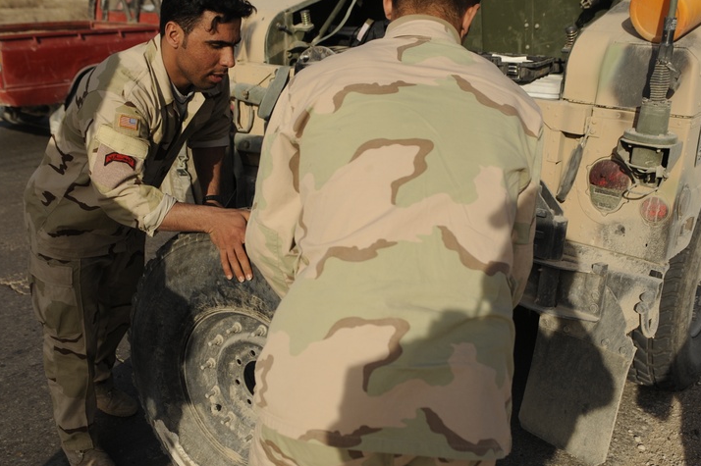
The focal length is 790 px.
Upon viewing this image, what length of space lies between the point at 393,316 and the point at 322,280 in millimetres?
164

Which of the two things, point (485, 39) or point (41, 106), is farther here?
point (41, 106)

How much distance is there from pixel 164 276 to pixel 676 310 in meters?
1.98

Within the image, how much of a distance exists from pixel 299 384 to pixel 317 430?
3.9 inches

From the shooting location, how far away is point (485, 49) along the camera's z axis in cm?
487

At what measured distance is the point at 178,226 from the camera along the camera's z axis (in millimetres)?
2337

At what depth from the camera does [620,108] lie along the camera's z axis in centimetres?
272

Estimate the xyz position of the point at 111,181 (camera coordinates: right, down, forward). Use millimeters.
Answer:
(-715, -153, 2330)

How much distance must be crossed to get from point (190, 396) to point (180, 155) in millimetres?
1280

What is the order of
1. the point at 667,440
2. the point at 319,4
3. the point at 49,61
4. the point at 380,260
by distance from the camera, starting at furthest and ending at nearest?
the point at 49,61 > the point at 319,4 > the point at 667,440 > the point at 380,260

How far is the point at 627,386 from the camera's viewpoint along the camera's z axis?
3.68 meters

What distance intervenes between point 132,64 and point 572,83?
4.96 ft

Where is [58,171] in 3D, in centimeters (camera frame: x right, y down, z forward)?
(-102, -22, 271)

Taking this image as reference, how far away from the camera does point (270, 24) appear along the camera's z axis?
3.85 metres

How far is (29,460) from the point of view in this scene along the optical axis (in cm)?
303

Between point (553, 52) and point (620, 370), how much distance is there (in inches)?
94.3

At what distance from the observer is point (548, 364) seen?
2.89 meters

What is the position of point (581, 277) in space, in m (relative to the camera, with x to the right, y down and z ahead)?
(0.81, 0.16, 2.78)

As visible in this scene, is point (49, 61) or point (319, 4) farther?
point (49, 61)

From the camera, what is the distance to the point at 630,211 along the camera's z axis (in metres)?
2.74

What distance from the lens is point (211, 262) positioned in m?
2.40

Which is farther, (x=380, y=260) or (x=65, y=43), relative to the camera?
(x=65, y=43)

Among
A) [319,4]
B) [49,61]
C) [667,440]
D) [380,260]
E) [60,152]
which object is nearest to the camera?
[380,260]
